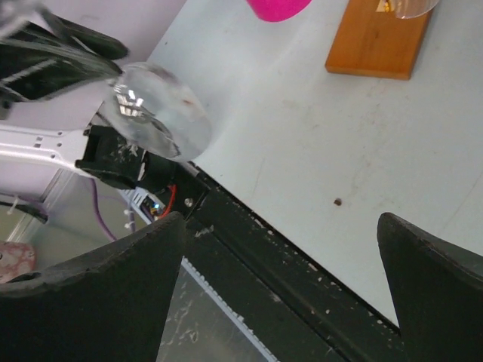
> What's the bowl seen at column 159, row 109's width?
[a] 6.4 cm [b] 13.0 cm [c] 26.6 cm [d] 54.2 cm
[a] 6.4 cm
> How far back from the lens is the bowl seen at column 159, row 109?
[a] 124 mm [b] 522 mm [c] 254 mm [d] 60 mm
[c] 254 mm
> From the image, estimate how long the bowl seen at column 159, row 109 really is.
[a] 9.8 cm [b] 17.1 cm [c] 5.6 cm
[a] 9.8 cm
